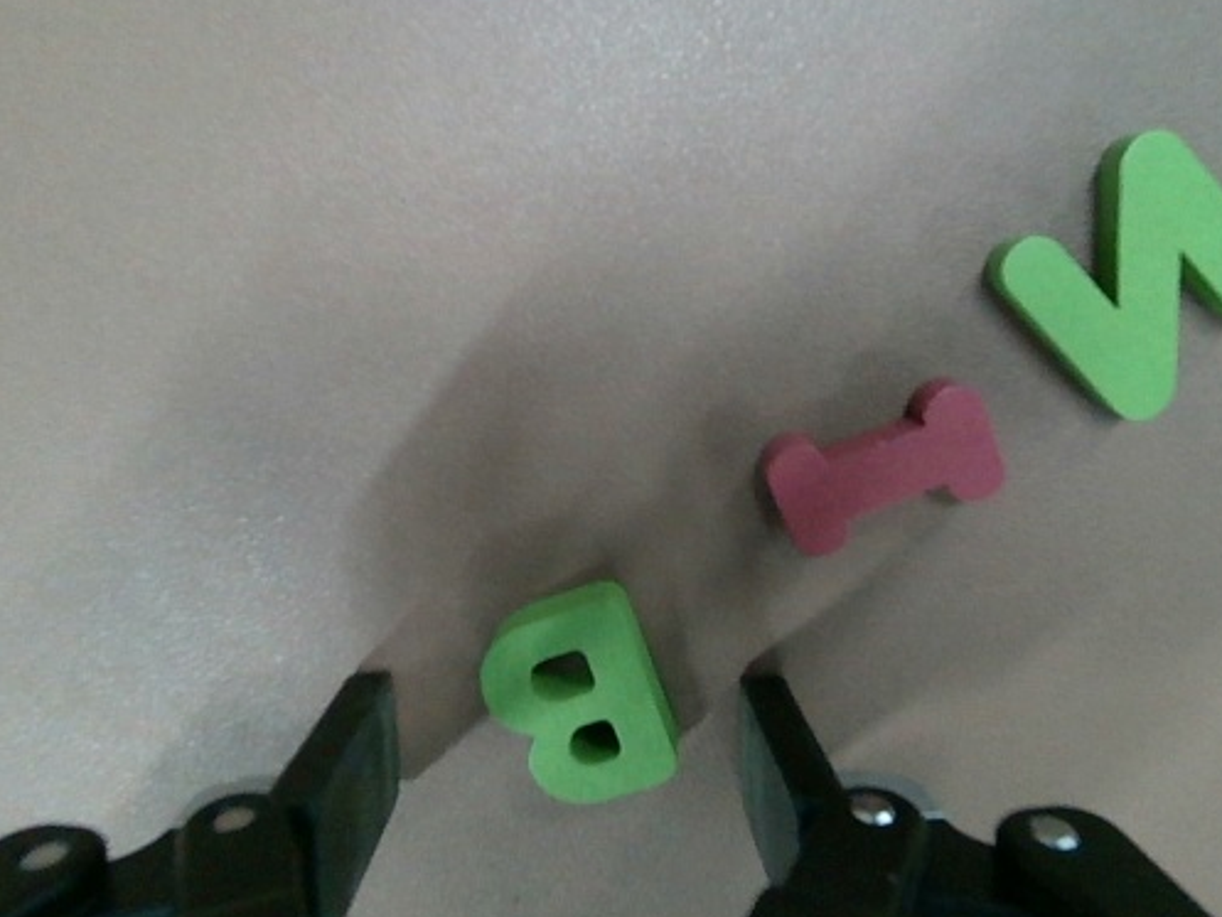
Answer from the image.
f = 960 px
Edge to edge, how wide is the small green foam letter at (569, 679) in millimeters? Roughly is fine.
Answer: 24
Find the distance between the small green foam letter at (569, 679) and the camera. [millimeters] Roughly is fine.
Answer: 148
